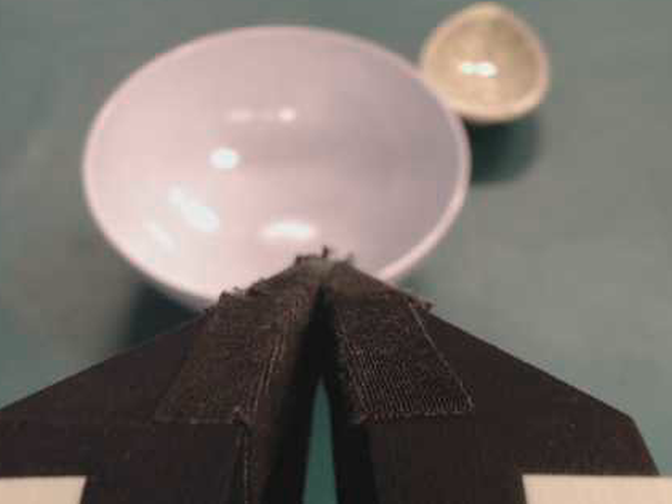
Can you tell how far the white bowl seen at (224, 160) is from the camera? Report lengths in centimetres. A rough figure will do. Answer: 41 cm
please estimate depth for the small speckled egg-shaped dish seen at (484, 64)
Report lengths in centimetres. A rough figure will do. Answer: 46 cm
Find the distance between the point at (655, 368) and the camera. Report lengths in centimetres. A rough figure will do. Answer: 38 cm
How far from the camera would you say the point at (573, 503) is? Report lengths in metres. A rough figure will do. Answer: 0.06 m
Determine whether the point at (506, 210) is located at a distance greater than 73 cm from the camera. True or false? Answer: false
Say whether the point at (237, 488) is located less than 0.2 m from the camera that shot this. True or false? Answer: true
